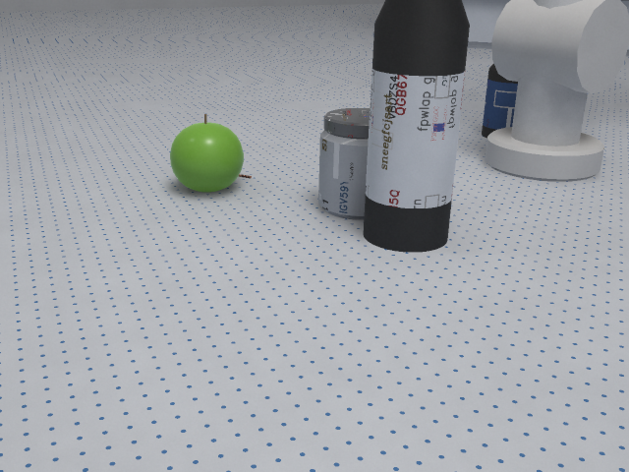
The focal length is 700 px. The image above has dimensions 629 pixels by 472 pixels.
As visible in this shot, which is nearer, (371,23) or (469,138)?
(469,138)

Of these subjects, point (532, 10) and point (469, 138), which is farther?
point (469, 138)

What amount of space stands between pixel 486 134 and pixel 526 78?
18.7 centimetres

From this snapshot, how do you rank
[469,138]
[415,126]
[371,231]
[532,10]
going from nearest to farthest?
[415,126] → [371,231] → [532,10] → [469,138]

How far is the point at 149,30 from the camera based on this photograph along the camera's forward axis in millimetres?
2307

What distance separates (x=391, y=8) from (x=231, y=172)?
0.25 meters

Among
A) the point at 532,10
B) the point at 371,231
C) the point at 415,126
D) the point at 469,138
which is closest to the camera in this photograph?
the point at 415,126

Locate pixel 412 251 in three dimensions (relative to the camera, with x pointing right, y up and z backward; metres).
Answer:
(0.084, -0.013, -0.610)

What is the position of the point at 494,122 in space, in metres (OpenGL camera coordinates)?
(0.248, 0.157, -0.983)

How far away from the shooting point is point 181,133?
727 millimetres

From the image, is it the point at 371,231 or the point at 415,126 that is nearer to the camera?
the point at 415,126

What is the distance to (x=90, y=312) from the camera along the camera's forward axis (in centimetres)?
49.4

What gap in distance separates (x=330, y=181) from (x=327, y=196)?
0.02m

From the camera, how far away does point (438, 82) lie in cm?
55.8

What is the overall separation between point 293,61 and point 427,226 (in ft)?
3.82

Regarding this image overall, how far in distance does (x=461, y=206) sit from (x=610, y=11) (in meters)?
0.27

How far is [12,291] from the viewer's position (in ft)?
1.71

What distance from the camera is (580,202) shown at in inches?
29.42

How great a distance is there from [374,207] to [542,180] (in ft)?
0.96

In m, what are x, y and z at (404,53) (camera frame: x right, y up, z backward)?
(0.070, 0.142, -0.552)

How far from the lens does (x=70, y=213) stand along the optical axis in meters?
0.68

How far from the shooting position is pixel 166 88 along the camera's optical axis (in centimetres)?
131.9

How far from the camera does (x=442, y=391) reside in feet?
1.37
